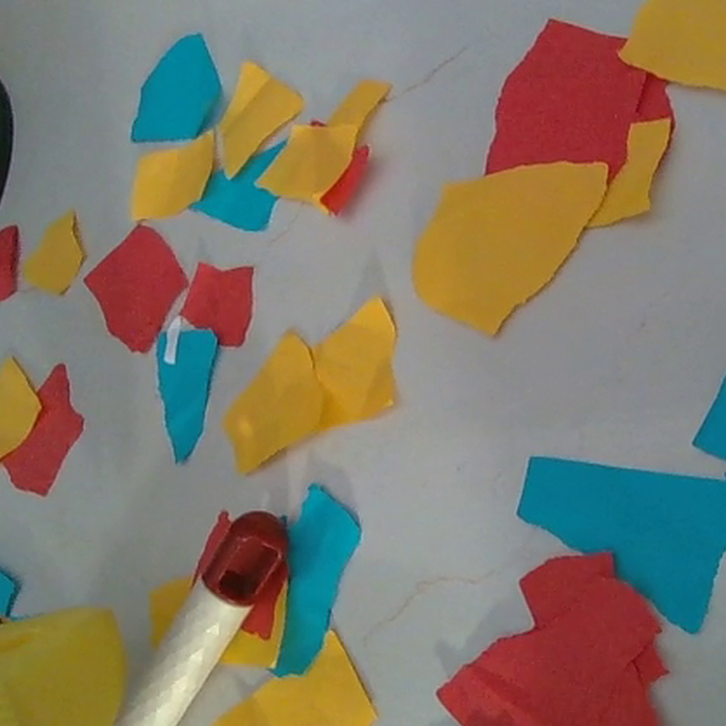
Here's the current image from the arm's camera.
Prompt: I'm aiming for the paper scraps located at (x=273, y=400): left or right from here?
Response: left

Prompt: Forward gap along the gripper's pointing direction between gripper tips and the paper scraps located at (x=273, y=400)? A rough figure will do. Don't use digits.
Response: nineteen centimetres

